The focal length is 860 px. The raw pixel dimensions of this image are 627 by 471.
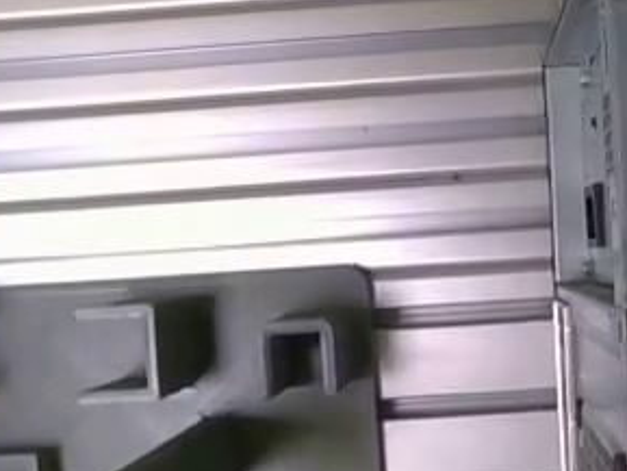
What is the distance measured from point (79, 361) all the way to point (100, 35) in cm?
14.1

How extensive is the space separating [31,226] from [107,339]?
61mm

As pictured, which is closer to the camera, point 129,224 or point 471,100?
point 471,100

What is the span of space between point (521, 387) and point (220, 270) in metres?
0.140

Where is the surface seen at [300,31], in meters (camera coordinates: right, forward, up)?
(-0.004, 0.379, 0.087)

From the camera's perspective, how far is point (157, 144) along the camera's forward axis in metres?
0.391

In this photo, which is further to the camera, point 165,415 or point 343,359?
point 165,415

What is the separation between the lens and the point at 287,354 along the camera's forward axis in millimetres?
350

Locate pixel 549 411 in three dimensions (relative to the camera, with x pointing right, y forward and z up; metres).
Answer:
(0.101, 0.356, -0.076)

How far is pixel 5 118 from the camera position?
0.405 meters

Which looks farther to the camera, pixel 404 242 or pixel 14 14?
pixel 14 14

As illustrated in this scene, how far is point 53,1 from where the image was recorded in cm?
40.1

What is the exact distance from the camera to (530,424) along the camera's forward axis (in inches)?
14.07

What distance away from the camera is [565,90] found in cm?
34.9

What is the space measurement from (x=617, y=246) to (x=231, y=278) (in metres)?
0.214

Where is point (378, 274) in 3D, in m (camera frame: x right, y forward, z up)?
(0.029, 0.371, -0.017)

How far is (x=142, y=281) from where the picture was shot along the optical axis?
0.388 metres

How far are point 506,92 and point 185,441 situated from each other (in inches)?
7.59

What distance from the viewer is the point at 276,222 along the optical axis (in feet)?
1.247

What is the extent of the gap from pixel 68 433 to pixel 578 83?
10.41 inches

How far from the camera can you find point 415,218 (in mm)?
368
